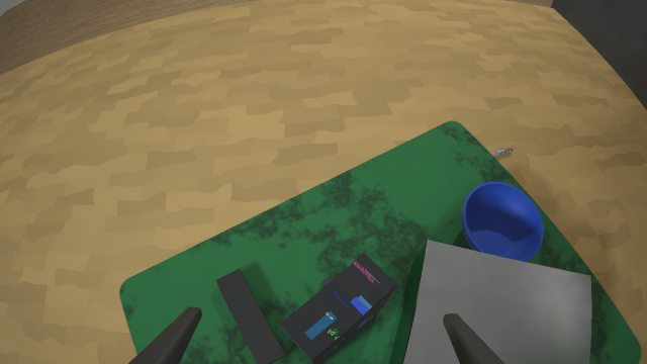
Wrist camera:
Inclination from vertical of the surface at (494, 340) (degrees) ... 90 deg
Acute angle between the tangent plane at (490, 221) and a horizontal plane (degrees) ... 0 deg
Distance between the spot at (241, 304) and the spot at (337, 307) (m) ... 0.125 m
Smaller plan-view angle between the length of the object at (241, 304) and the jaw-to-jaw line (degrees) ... 58 deg
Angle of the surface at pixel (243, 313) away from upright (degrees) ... 90 deg
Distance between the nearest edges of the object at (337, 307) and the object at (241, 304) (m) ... 0.012 m
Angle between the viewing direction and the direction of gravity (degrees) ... 34 deg
